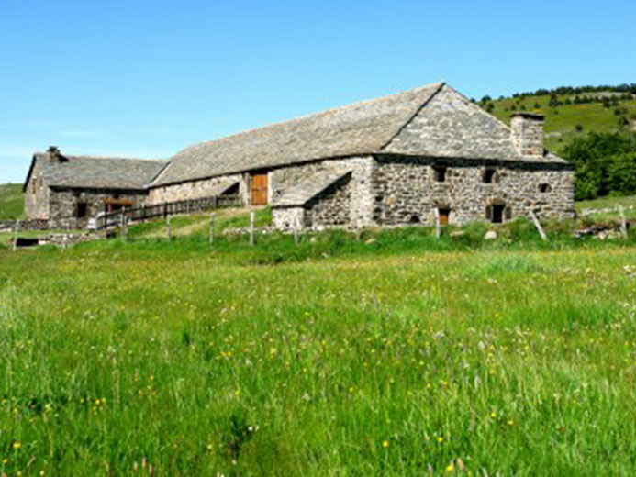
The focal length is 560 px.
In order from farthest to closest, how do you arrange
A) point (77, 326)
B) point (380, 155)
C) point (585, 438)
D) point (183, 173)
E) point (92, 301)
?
point (183, 173) → point (380, 155) → point (92, 301) → point (77, 326) → point (585, 438)

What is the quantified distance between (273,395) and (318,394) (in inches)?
12.0

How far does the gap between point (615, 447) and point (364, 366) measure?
1754 millimetres

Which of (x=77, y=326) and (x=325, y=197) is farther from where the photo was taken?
(x=325, y=197)

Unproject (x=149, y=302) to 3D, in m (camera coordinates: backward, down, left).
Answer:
(-8.41, 0.96, 2.53)

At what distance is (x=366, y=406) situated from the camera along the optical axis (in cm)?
331

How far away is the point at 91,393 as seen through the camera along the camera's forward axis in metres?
3.91

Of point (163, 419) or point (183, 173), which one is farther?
point (183, 173)

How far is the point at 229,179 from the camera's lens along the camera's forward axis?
4066 centimetres

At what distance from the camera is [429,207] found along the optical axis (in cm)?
3086

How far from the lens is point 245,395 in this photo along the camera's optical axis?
12.0ft

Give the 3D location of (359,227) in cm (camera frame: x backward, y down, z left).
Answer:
(-2993, -61, -221)

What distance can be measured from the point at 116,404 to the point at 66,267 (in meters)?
14.6

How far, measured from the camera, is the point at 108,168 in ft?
182

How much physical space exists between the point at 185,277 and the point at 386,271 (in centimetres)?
431

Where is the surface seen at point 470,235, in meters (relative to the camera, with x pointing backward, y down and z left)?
(-19.94, -0.12, -5.43)

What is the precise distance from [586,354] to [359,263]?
10.3 meters

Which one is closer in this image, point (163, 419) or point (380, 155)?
point (163, 419)

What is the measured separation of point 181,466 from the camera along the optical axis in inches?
112

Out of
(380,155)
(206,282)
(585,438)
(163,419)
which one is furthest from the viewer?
(380,155)

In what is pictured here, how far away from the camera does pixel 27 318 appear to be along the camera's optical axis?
648cm

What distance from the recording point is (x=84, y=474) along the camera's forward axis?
107 inches

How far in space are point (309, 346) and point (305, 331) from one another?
31.2 inches
